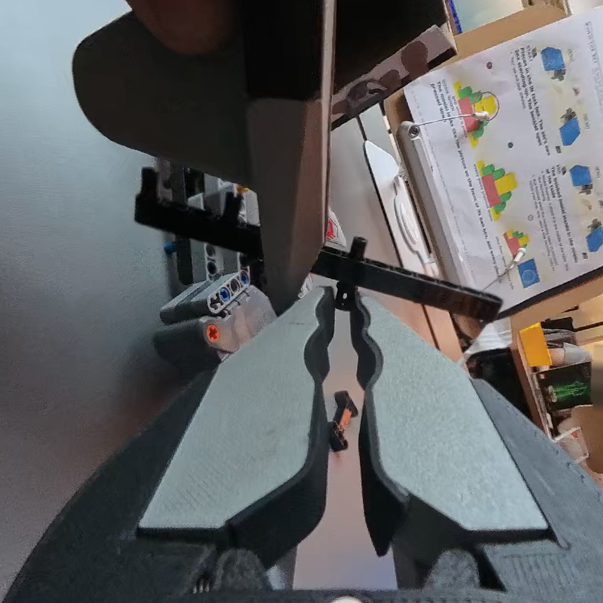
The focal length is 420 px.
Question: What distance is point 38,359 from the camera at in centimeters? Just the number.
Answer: 14.2

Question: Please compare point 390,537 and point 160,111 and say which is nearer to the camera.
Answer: point 390,537

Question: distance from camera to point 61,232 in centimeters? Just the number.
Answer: 16.4

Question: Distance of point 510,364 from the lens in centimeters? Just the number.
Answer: 193.6

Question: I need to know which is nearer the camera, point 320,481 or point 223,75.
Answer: point 320,481

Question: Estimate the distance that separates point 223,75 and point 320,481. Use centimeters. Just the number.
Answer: 9.0

